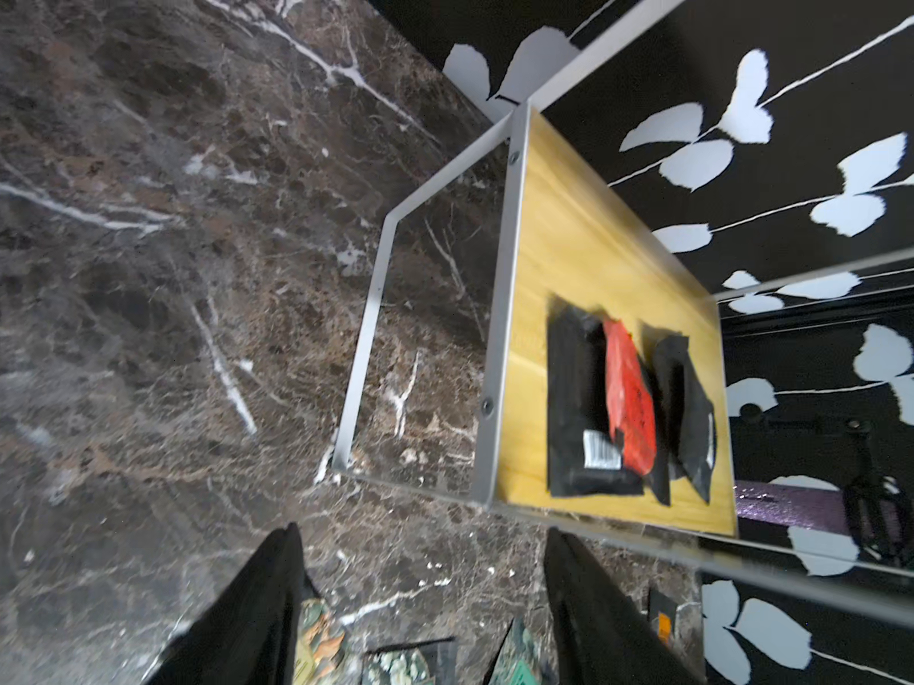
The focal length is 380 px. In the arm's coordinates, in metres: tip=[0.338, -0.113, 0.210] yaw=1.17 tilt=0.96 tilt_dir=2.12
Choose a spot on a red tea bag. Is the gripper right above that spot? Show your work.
Red tea bag: at (629, 405)
Where the gripper would land: (241, 484)
Offset right in the picture ≈ 0.144 m
Offset up in the picture ≈ 0.042 m
Picture right, in the arm's axes = (cos(yaw), sin(yaw)) = (cos(1.17), sin(1.17)) = (0.390, 0.921)
Picture up, in the arm's axes = (-sin(yaw), cos(yaw)) = (-0.921, 0.390)
Move = offset right × picture right + offset up × picture up = 0.144 × (0.390, 0.921) + 0.042 × (-0.921, 0.390) = (0.017, 0.149) m
Goal = tip + move = (0.338, -0.113) + (0.017, 0.149) = (0.355, 0.036) m
Length of the move = √(0.017² + 0.149²) = 0.150 m
Lined up (within 0.02 m)? 0.150 ≥ 0.02, so no
